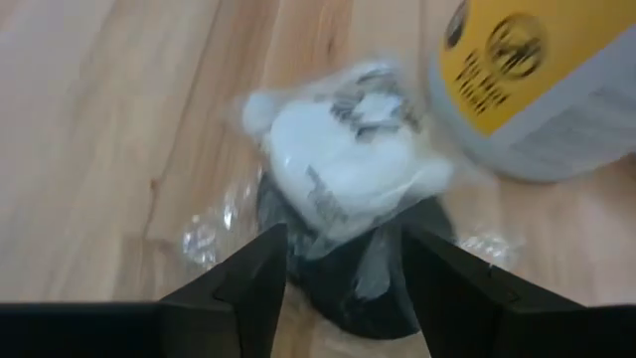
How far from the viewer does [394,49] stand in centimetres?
19.0

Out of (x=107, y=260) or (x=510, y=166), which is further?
(x=510, y=166)

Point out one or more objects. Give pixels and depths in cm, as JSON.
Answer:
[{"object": "black disc", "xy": [358, 283], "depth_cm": 12.4}, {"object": "white pack", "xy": [343, 169], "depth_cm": 12.0}]

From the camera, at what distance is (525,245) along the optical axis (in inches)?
6.17

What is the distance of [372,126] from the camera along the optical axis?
0.130 m

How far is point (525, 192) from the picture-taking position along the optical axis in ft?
0.549

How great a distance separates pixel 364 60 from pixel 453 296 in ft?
0.482

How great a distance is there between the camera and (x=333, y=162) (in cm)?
12.2

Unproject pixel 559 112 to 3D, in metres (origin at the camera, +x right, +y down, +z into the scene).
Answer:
(0.092, -0.027, 0.122)

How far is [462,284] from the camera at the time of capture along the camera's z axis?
0.070 meters

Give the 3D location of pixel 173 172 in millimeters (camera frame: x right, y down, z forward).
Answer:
(-67, -4, 146)

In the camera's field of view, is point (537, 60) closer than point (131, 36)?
Yes

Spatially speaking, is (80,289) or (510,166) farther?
(510,166)

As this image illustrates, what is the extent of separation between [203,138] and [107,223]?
0.178 ft

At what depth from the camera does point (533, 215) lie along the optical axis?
0.535 ft

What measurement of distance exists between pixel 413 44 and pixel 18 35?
0.690ft

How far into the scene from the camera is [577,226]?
0.165 metres

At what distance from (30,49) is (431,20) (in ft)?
0.729
